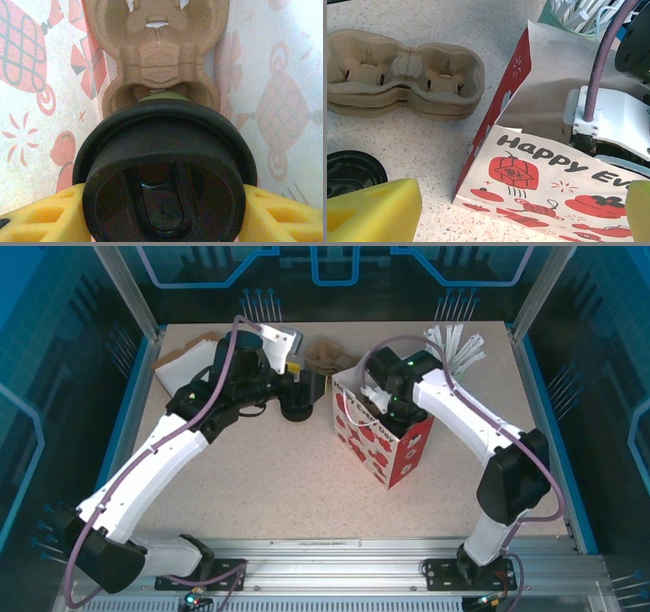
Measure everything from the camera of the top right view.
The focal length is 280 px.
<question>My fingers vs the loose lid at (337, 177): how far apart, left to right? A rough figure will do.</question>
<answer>For the loose lid at (337, 177): 22cm left.</answer>
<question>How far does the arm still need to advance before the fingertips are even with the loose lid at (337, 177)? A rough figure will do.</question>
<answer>The loose lid at (337, 177) is 17cm ahead.</answer>
